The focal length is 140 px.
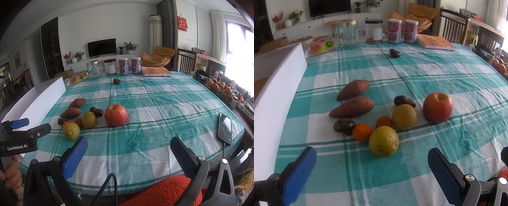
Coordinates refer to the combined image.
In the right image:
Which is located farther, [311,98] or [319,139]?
[311,98]

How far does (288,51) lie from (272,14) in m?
2.922

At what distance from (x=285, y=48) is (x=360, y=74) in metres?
0.285

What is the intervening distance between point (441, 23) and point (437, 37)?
1.930 m

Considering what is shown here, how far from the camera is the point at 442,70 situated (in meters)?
0.455

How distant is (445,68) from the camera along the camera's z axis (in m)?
0.469

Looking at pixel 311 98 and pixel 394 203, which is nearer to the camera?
pixel 394 203

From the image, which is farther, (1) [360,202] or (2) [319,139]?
(2) [319,139]

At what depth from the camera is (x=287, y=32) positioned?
2076 mm

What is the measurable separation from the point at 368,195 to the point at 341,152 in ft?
0.303

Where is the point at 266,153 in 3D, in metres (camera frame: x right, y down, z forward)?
(-0.201, 0.088, 0.165)

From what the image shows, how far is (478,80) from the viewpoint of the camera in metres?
0.440

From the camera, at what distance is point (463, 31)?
5.340 ft

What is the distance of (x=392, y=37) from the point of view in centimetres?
59.8

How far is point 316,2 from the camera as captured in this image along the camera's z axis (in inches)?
78.04

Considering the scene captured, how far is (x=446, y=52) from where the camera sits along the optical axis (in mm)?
599

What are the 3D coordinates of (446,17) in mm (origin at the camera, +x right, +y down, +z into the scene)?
(1185, -1513, 1862)
